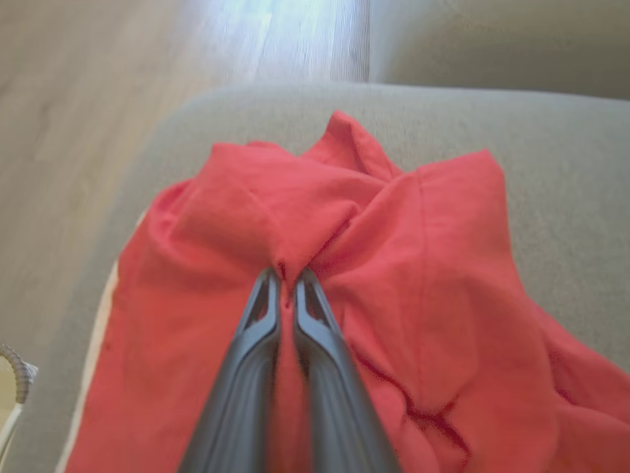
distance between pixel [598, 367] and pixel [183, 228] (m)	0.175
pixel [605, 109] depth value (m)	0.256
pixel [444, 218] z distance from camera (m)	0.142
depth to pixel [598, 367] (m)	0.126
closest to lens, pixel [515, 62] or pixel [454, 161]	pixel [454, 161]
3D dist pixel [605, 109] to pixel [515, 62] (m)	0.167
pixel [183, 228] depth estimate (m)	0.150
